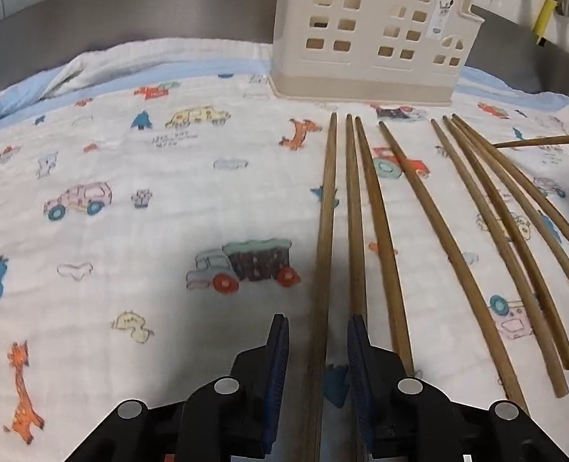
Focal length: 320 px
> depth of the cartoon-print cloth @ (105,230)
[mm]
159mm
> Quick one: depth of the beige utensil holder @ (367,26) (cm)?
21.3cm
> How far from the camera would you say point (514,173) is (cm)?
22.1cm
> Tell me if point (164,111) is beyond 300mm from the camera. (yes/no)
No
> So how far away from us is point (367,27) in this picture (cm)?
21.4cm
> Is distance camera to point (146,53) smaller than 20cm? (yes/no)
No
